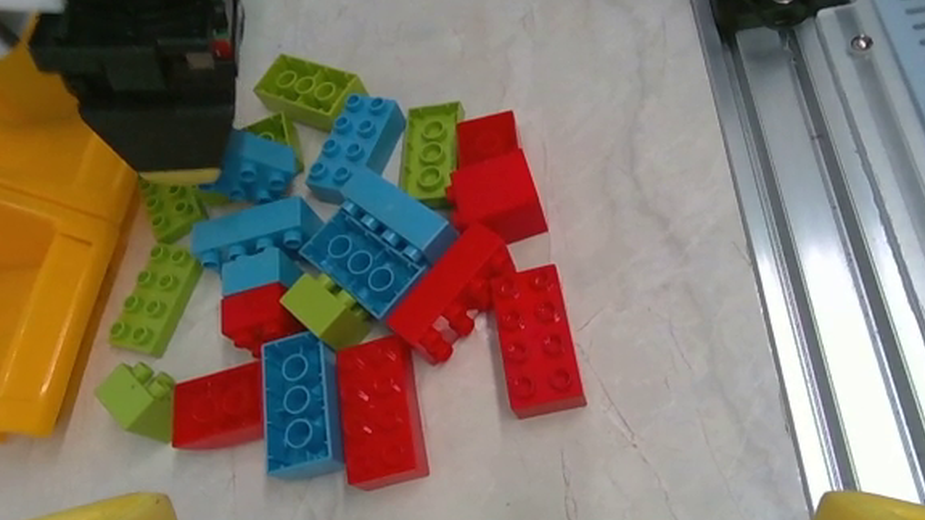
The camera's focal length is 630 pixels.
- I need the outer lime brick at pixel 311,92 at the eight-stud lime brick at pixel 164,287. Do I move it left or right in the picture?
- Left
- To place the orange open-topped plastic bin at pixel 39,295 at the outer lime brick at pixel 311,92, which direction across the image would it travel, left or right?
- Right
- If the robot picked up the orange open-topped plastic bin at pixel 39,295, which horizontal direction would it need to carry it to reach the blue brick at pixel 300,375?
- Right
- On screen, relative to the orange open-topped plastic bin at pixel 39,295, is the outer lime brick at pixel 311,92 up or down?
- Up
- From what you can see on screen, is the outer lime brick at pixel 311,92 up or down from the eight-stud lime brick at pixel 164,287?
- Up
